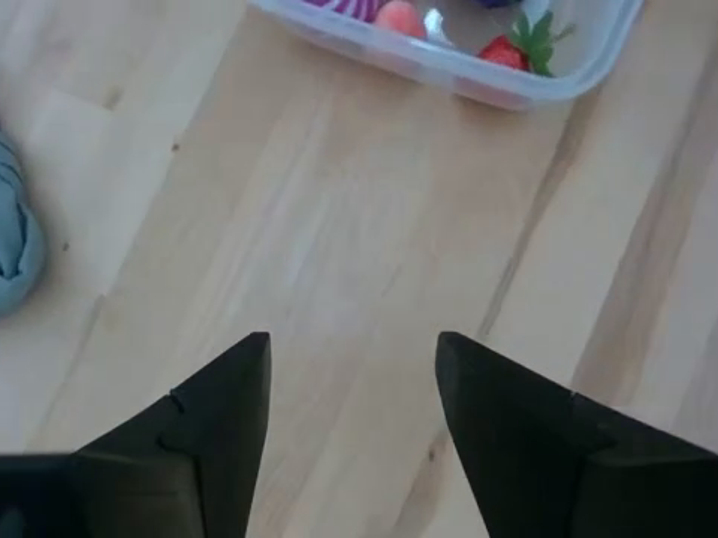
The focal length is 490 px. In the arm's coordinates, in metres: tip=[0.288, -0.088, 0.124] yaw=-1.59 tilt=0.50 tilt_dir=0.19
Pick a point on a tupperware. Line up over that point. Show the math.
Tupperware: pixel (489, 67)
Spot straight below the gripper: (365, 350)
Error right in the picture ≈ 0.054 m
Error up in the picture ≈ 0.116 m
Picture right, in the arm's axes = (cos(yaw), sin(yaw)) = (cos(-1.59), sin(-1.59)) = (-0.019, -1.000)
Picture up, in the arm's axes = (-sin(yaw), cos(yaw)) = (1.000, -0.019)
Move = error right × picture right + error up × picture up = 0.054 × (-0.019, -1.000) + 0.116 × (1.000, -0.019) = (0.115, -0.056) m
Target = tip + move = (0.288, -0.088) + (0.115, -0.056) = (0.403, -0.144) m
Distance to move = √(0.115² + (-0.056)²) = 0.128 m
Lined up already (within 0.02 m)? 0.128 ≥ 0.02, so no
